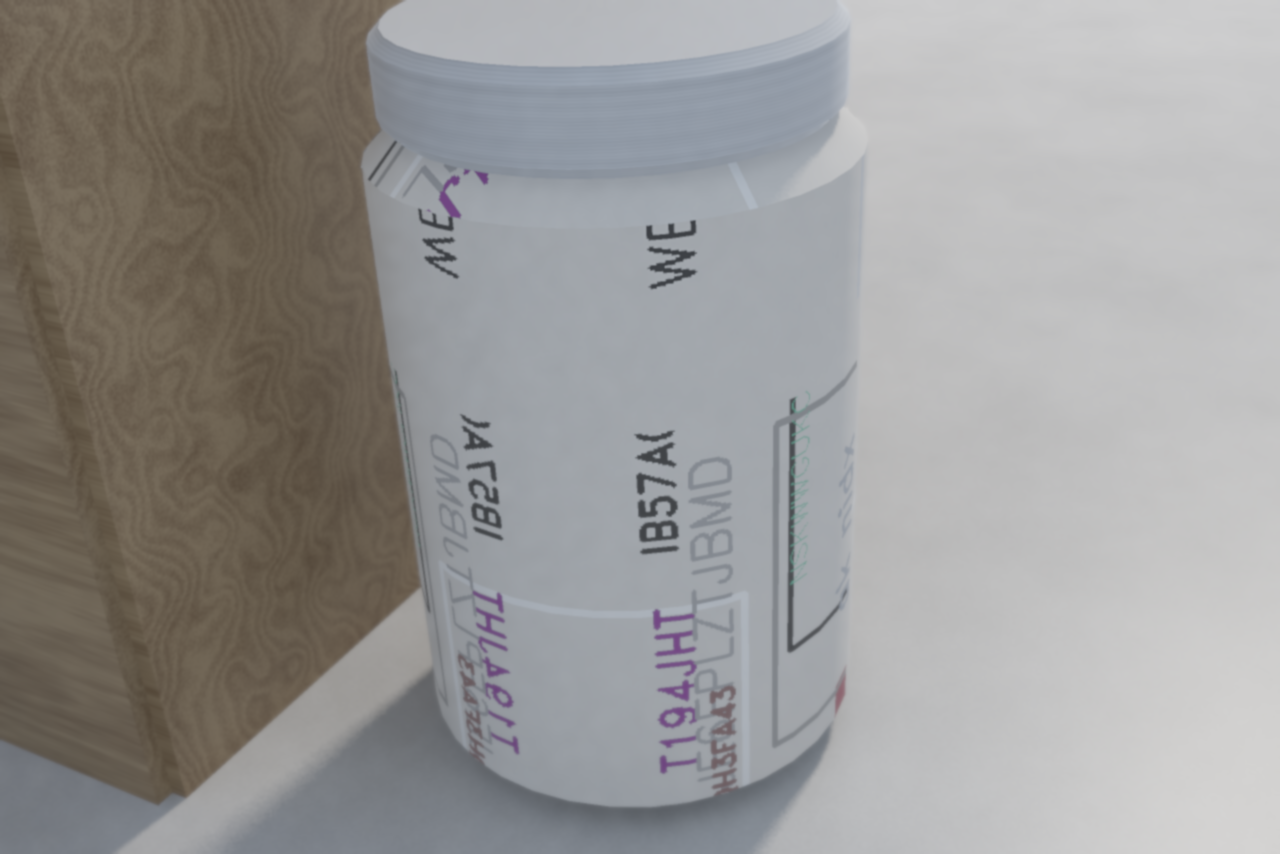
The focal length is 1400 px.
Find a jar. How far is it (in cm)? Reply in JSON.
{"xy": [625, 376], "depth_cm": 19.5}
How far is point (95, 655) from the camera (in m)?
0.234
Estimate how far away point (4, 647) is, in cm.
24.7
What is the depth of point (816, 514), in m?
0.222
